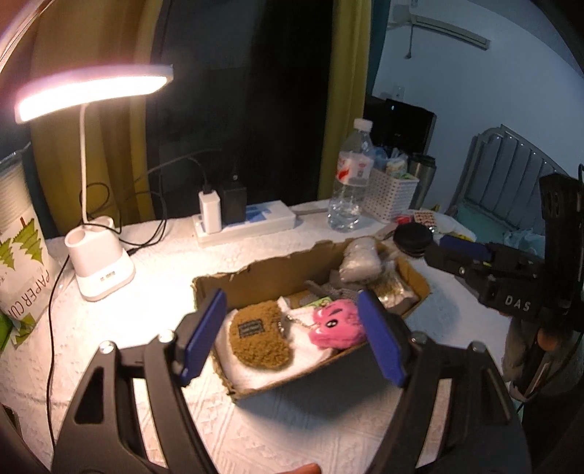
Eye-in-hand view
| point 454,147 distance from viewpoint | 150.1 centimetres. |
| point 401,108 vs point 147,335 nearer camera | Point 147,335. |
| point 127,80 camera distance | 11.3 centimetres. |
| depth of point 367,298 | 10.7 centimetres. |
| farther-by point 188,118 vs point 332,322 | 40.8 centimetres. |
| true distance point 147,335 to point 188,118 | 65.7 centimetres. |
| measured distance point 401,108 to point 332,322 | 190.2 centimetres. |
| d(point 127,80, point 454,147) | 223.7 centimetres. |
